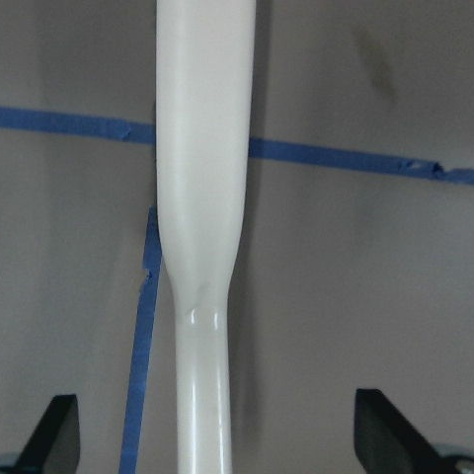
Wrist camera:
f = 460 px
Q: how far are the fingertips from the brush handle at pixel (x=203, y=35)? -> approximately 14.7 cm
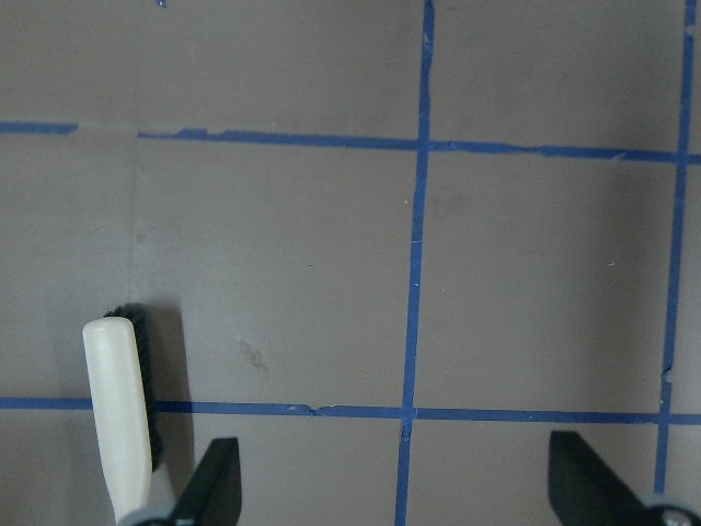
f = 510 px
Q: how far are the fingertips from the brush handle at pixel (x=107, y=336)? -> approximately 30.7 cm
